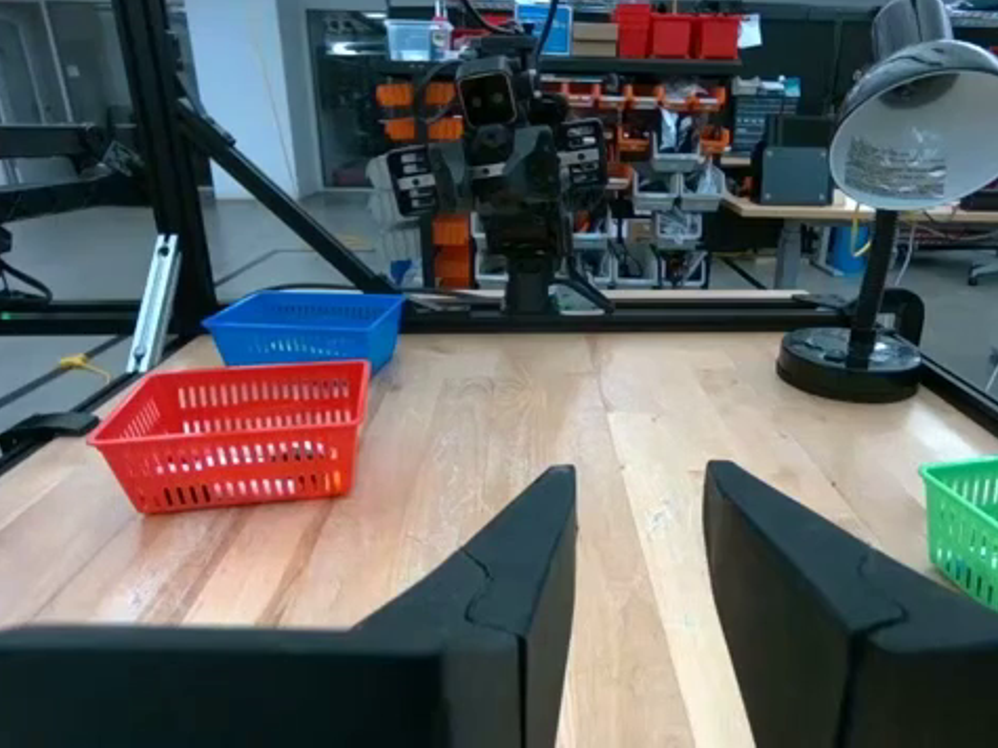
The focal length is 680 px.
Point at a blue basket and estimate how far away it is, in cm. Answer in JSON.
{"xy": [309, 330], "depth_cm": 58.1}
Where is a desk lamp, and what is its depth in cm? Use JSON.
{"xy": [931, 137], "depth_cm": 49.9}
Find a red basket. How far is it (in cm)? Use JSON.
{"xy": [225, 435], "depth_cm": 39.2}
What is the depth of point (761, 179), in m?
2.310
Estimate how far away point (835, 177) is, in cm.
52.1
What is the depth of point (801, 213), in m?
2.271
